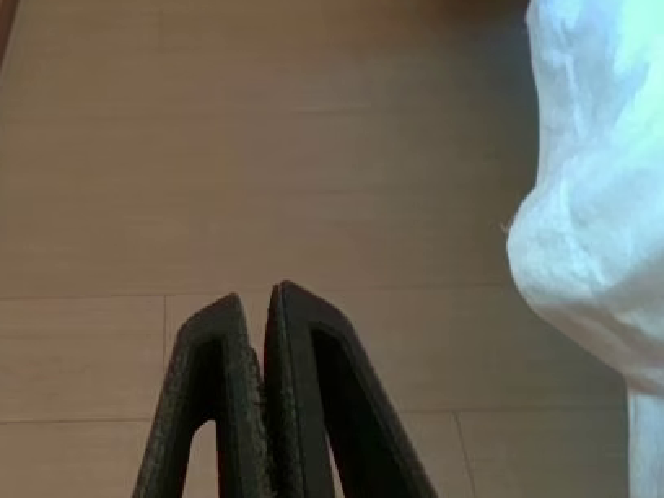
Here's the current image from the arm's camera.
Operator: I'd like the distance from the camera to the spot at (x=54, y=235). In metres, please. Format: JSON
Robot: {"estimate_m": 1.298}
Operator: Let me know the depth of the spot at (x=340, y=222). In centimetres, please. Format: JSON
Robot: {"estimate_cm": 134.3}
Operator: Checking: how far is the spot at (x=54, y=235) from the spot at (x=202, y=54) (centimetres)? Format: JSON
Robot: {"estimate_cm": 49.1}
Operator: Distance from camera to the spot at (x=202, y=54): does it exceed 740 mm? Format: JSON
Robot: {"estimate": true}
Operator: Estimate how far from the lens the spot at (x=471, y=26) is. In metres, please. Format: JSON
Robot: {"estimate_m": 1.773}
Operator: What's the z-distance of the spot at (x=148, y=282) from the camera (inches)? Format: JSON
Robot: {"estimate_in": 48.5}
